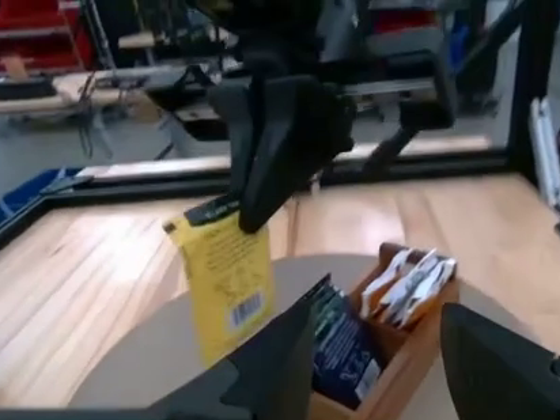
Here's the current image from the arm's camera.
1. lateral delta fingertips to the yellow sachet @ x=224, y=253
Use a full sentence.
The off-center distance of the yellow sachet @ x=224, y=253 from the gripper centerline is 6.6cm left.
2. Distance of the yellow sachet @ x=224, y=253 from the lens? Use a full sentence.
Measured from the camera, the yellow sachet @ x=224, y=253 is 21.4cm away.
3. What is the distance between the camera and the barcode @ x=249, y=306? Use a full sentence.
The camera is separated from the barcode @ x=249, y=306 by 23.8cm.
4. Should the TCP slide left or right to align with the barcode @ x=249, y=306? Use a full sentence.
Horizontally, the barcode @ x=249, y=306 is offset from the gripper to the left.
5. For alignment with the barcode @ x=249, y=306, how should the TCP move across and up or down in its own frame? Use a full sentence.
The alignment correction needed for the barcode @ x=249, y=306 in the gripper's own frame is 5.9cm left and 5.5cm down.
